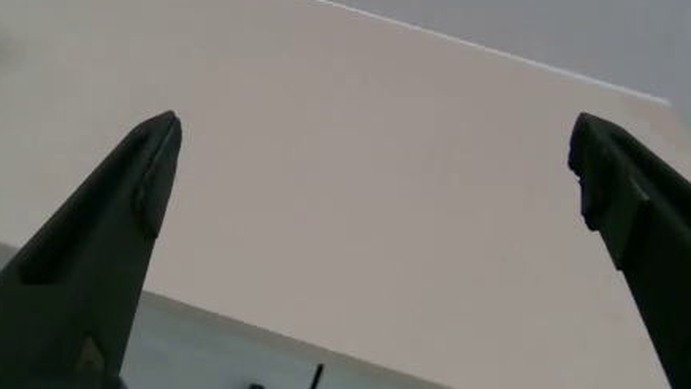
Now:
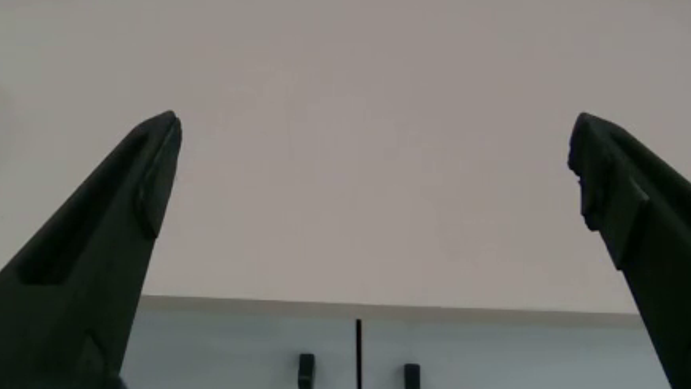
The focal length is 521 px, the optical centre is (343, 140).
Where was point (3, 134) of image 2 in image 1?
[22, 85]
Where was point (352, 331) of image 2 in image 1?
[311, 374]
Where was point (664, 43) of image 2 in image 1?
hidden
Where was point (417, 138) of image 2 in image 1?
[417, 204]
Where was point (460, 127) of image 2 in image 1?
[459, 204]
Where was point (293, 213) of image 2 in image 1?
[285, 243]
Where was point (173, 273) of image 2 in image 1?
[155, 270]
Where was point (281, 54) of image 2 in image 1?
[306, 87]
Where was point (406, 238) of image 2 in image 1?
[387, 297]
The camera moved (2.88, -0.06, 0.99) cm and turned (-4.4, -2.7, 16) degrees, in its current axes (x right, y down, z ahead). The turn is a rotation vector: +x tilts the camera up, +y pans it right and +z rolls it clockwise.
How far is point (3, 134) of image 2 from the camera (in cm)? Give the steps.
Match in image 1: (22, 85)
Lens distortion: small
Corrected for the turn = (22, 85) rotated by (4.4, 2.7, -16) degrees = (45, 132)
Disparity in x = 45 - 3 = 42 px
Pixels from centre = 45 - 343 = -298 px
Depth = (focal length × move right - pixels from centre × move ahead) / disparity = (521 × 2.88 - (-298) × 0.99) / 42 = (1500.48 - (-295.02)) / 42 = 1795.5 / 42 = 42.8 cm
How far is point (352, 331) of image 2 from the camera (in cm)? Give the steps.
Match in image 1: (311, 374)
Lens distortion: small
Corrected for the turn = (311, 374) rotated by (4.4, 2.7, -16) degrees = (394, 325)
Disparity in x = 394 - 352 = 42 px
Pixels from centre = 394 - 343 = 51 px
Depth = (focal length × move right - pixels from centre × move ahead) / disparity = (521 × 2.88 - 51 × 0.99) / 42 = (1500.48 - 50.49) / 42 = 1449.99 / 42 = 34.5 cm
